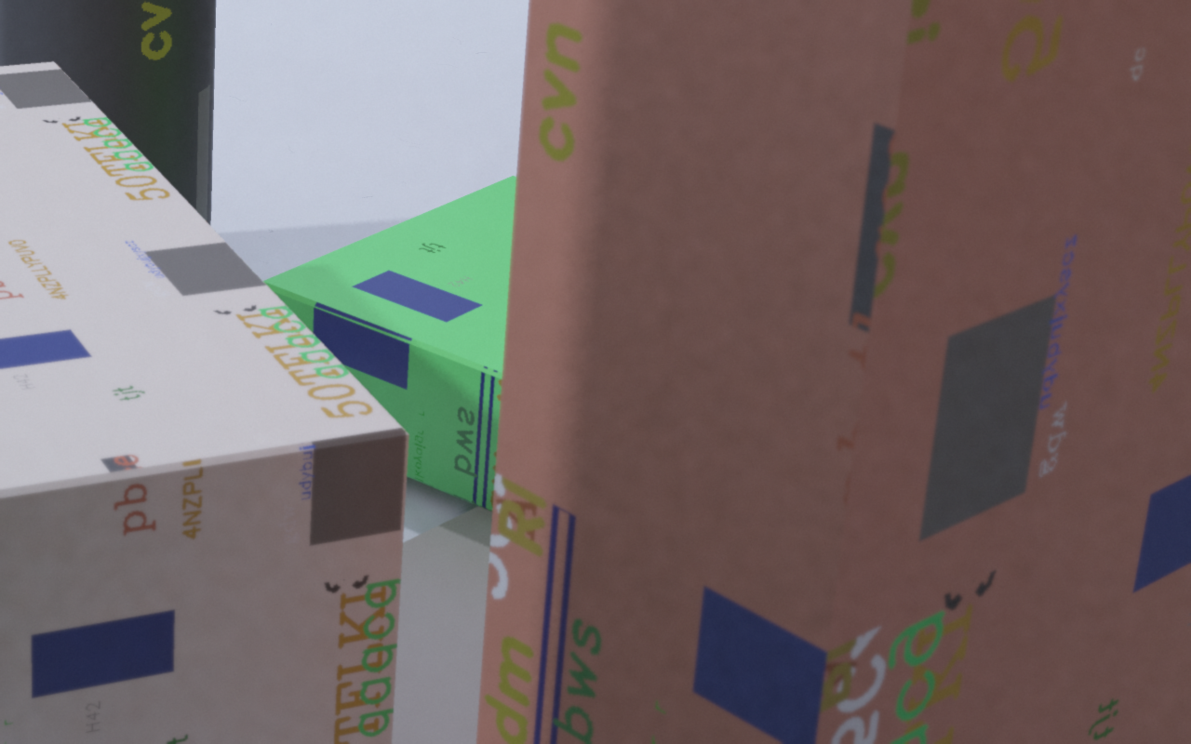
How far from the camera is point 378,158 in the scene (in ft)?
2.215

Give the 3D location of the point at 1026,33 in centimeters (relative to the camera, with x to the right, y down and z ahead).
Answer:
(4.6, -3.6, 30.8)

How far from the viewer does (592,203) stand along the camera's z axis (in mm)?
332

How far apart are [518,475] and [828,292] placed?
0.060m

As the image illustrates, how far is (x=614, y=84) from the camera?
32.5cm

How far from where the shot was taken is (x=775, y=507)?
1.062 feet

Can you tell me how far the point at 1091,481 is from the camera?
1.160 ft

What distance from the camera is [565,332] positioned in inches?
13.43

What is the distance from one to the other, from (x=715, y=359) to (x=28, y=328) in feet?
0.406

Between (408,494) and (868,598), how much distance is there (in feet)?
0.686

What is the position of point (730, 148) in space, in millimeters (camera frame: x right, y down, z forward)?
(15, -24, 314)

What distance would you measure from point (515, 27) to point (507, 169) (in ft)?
0.344

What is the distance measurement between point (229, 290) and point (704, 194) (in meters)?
0.123

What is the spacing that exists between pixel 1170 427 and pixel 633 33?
0.092 meters

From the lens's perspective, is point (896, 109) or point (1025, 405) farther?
point (1025, 405)

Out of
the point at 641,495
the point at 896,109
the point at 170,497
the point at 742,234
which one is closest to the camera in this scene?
the point at 896,109

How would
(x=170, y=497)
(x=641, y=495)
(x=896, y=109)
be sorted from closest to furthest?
(x=896, y=109) < (x=641, y=495) < (x=170, y=497)

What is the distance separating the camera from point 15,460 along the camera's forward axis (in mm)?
370

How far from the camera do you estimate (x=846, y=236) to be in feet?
1.003

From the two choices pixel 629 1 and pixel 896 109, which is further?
pixel 629 1

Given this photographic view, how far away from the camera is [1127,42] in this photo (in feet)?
1.061

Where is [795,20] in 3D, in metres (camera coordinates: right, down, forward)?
(0.021, -0.037, 0.303)

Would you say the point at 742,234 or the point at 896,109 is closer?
the point at 896,109
